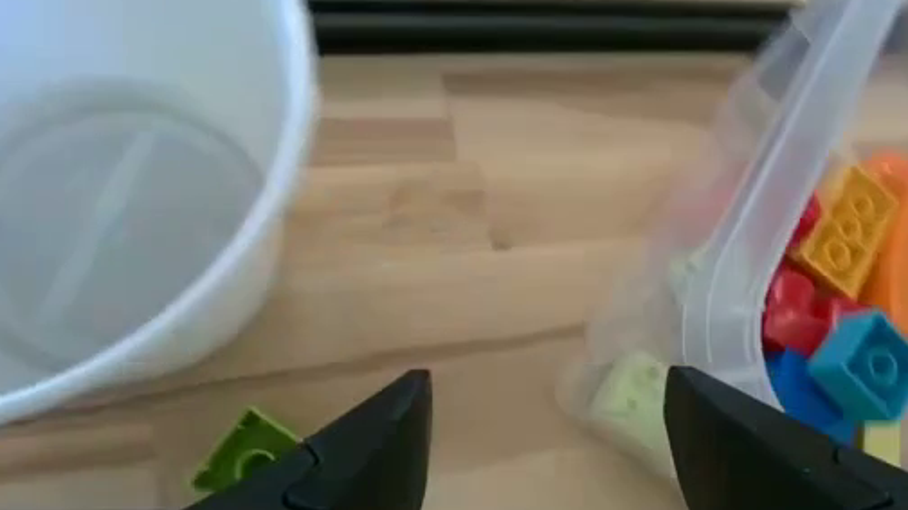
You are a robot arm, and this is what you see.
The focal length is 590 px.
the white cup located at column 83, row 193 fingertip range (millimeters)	208
